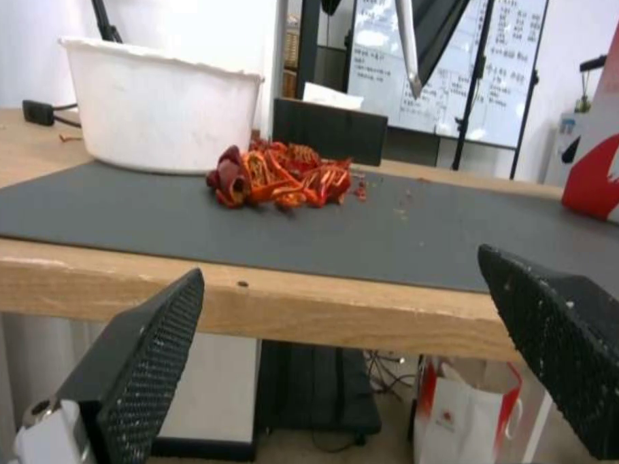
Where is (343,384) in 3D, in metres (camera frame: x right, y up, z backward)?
(0.128, -0.431, -1.231)

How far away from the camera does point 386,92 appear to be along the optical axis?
246.6 cm

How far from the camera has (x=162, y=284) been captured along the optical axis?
169 mm

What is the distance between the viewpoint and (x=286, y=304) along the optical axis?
0.176 meters

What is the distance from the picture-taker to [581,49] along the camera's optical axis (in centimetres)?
256.6

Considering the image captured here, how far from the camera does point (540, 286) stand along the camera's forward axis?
0.088 metres

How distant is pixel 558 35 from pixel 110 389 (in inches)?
132.75

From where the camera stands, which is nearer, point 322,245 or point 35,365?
point 322,245

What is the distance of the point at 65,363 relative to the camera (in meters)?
0.844

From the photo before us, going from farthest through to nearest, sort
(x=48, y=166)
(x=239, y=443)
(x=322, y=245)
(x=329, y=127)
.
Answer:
(x=239, y=443), (x=329, y=127), (x=48, y=166), (x=322, y=245)

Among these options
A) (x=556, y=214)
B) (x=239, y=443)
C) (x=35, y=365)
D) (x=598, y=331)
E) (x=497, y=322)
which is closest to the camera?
(x=598, y=331)

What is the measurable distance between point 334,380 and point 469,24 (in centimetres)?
221.7

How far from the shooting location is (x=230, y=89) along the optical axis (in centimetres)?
35.8

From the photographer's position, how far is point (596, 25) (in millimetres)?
2522

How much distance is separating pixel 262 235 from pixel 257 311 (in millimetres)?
72

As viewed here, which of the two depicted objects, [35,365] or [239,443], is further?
[239,443]

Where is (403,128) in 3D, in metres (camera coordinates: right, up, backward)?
(0.731, 0.600, -2.551)

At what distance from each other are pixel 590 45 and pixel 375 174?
120.16 inches

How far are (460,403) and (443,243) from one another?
0.852 meters

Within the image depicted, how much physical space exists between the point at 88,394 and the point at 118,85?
0.317 m

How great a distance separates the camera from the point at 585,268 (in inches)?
11.05

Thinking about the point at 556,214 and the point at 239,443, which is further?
the point at 239,443

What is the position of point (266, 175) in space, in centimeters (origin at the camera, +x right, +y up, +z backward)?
(-4.3, 4.3, -33.3)
